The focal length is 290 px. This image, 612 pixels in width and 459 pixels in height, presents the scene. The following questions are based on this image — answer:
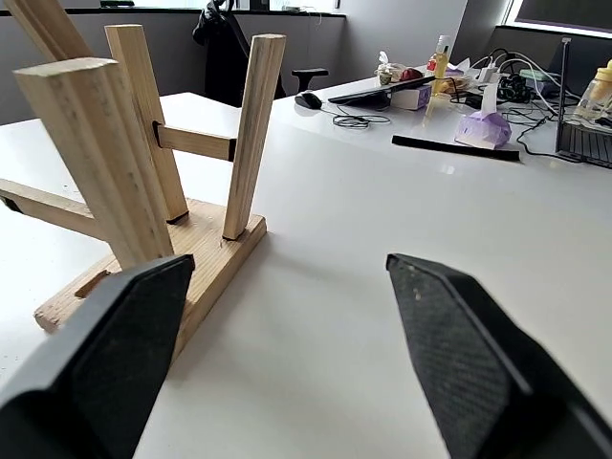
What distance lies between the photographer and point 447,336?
66 millimetres

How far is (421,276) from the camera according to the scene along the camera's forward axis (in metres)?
0.079

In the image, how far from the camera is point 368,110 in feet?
3.007

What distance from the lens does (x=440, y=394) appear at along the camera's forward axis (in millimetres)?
70

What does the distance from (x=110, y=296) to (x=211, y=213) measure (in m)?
0.313

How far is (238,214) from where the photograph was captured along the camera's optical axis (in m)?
0.298

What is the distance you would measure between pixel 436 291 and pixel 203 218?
32.9 cm

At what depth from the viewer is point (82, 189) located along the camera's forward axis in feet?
0.555

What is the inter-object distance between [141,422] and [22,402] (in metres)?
0.030

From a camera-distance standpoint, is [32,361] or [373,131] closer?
[32,361]

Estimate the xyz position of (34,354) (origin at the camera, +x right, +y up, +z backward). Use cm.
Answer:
(-4.9, -2.0, -5.3)

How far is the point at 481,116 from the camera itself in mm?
703

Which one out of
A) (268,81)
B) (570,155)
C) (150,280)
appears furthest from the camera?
(570,155)

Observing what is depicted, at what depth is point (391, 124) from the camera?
823mm

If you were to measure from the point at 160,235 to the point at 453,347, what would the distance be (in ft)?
0.615

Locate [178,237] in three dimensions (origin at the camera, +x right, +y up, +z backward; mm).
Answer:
(-138, 9, -329)

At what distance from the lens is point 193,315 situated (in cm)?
24.9

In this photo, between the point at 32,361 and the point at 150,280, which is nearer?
the point at 32,361

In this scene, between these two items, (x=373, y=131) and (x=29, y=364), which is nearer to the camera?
(x=29, y=364)

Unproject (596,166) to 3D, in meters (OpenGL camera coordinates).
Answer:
(0.651, 0.173, -0.630)

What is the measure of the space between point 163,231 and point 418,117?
35.59 inches

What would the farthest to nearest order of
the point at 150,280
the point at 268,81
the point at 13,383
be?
the point at 268,81 > the point at 150,280 > the point at 13,383

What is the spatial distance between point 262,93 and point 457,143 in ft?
2.243
